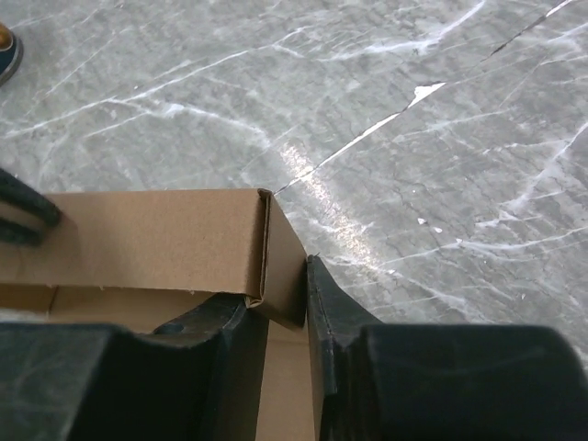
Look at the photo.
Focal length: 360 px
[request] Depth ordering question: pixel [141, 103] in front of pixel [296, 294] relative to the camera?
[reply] Nope
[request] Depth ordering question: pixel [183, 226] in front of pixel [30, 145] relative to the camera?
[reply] Yep
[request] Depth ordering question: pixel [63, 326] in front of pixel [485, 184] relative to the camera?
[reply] Yep
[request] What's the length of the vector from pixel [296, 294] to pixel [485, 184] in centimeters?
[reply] About 14.5 centimeters
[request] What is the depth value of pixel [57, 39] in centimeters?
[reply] About 34.4 centimeters
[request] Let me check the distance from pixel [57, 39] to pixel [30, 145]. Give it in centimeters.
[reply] About 11.4 centimeters
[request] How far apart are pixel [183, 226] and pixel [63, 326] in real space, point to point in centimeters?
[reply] About 6.4 centimeters
